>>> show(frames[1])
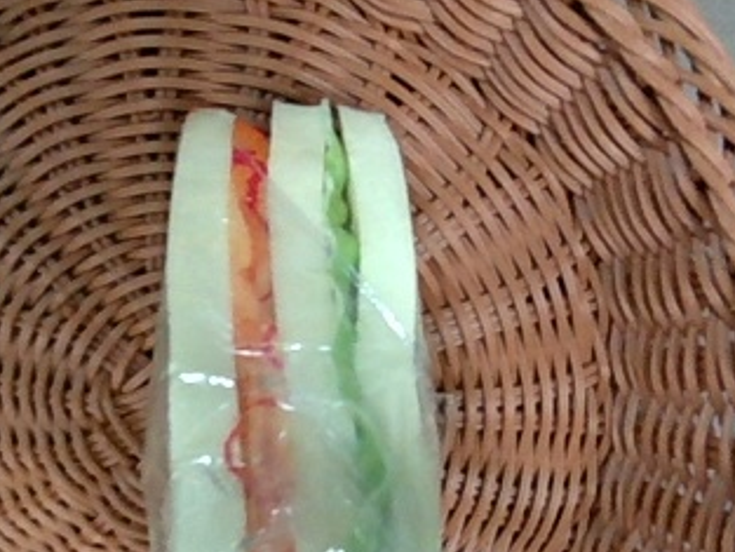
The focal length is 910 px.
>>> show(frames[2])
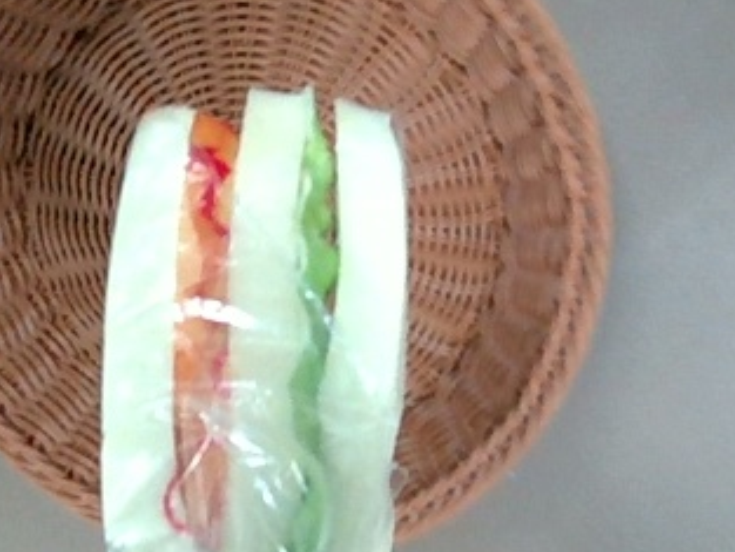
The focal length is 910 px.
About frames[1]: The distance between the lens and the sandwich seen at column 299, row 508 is 15.7cm.
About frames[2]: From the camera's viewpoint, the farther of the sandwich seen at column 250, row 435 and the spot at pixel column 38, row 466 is the spot at pixel column 38, row 466.
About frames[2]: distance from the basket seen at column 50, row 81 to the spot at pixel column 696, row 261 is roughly 29.4cm
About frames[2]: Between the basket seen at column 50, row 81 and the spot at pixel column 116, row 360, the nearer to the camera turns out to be the spot at pixel column 116, row 360.
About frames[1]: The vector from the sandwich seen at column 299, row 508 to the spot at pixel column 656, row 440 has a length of 10.8cm.
